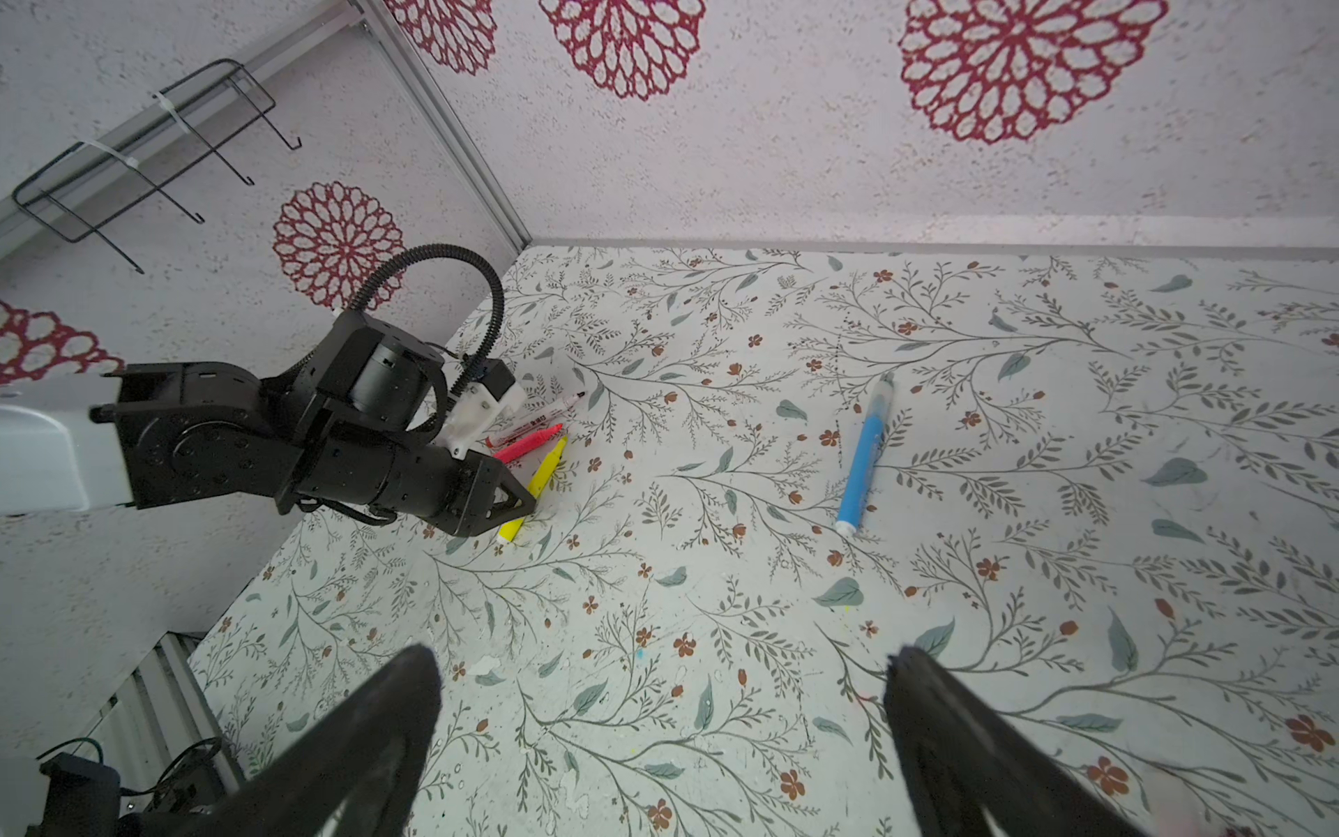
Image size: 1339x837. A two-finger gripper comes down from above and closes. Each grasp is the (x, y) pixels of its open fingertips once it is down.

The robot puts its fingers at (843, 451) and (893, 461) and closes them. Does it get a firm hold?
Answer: Yes

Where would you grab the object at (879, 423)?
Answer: [[845, 448], [893, 458]]

